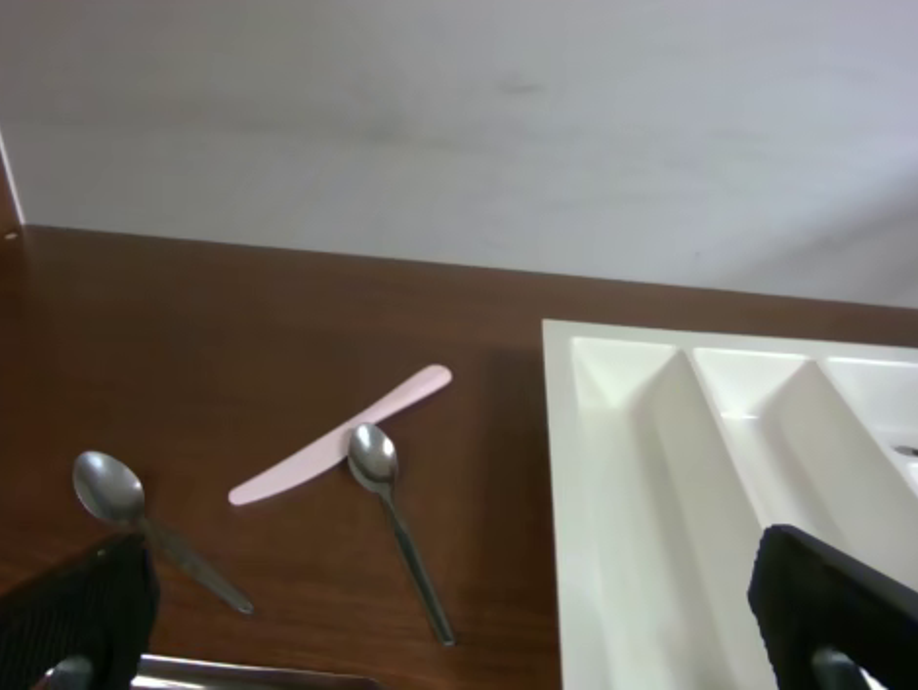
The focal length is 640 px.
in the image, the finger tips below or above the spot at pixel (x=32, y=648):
above
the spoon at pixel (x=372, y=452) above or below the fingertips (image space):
above
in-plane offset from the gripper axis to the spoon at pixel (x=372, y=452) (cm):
left 5, down 14
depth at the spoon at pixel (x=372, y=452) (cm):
35
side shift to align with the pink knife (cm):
left 8
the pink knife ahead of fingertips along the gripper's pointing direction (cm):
23
